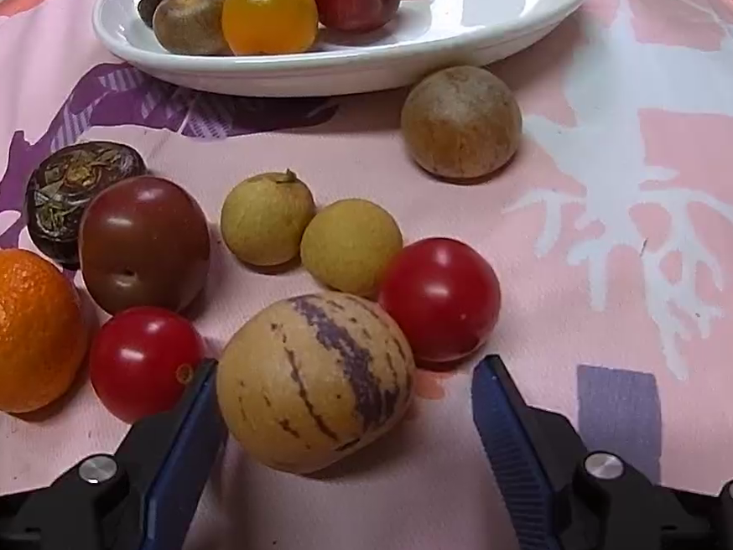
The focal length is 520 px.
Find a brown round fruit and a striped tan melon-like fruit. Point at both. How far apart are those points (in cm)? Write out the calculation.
Brown round fruit: at (461, 122), depth ≈ 15.2 cm
Striped tan melon-like fruit: at (313, 381), depth ≈ 8.8 cm
Difference across the image ≈ 7.2 cm
Depth difference = 15.2 - 8.8 = 6.4 cm
Straight-line distance = √(difference across the image² + depth difference²) = √(7.2² + 6.4²) = 9.6 cm
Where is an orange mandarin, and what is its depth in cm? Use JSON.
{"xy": [12, 329], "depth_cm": 10.6}
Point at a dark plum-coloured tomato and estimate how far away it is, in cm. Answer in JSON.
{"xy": [143, 242], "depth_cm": 12.2}
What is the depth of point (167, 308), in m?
0.128
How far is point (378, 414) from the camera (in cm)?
9.2
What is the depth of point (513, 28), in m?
0.160
